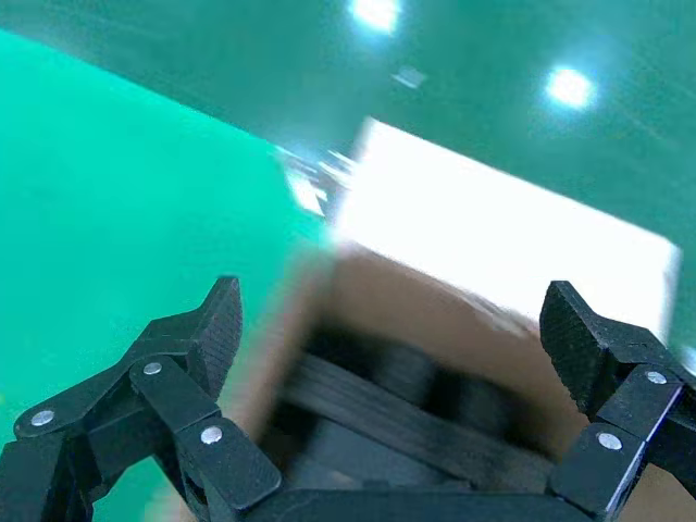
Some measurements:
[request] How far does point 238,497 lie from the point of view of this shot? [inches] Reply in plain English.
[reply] The camera is separated from point 238,497 by 2.8 inches.
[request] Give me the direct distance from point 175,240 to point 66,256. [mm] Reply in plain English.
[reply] The Euclidean distance from point 175,240 to point 66,256 measures 112 millimeters.
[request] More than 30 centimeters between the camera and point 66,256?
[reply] yes
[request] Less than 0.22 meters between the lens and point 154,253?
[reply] no
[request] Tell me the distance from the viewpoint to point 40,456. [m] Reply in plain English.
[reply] The camera sees point 40,456 at a depth of 0.081 meters.
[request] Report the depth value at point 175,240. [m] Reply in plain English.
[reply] Point 175,240 appears at a camera distance of 0.518 meters.
